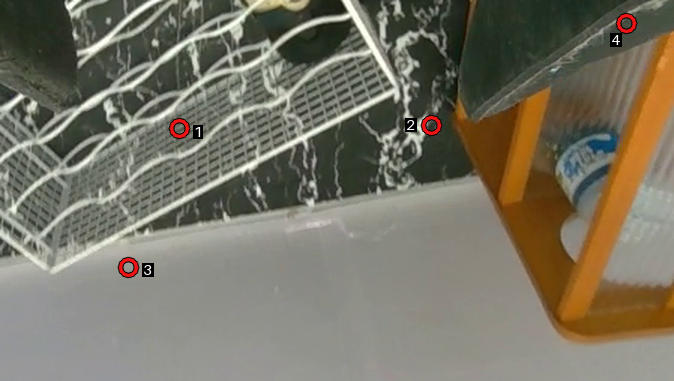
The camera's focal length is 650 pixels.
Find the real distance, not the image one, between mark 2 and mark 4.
66.0cm

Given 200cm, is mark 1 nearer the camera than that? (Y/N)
Y

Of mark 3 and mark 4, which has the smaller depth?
Mark 4

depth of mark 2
74.9cm

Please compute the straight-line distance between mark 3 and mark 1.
23.1cm

